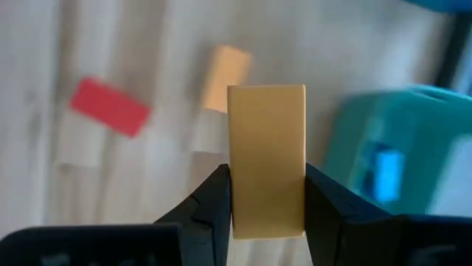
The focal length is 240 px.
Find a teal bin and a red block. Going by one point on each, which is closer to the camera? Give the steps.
Teal bin: at (399, 128), depth ≈ 30.4 cm
Red block: at (99, 100), depth ≈ 22.0 cm
Depths: 22.0 < 30.4
Answer: red block
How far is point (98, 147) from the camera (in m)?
0.232
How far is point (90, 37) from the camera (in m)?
0.210
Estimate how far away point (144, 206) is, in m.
0.256
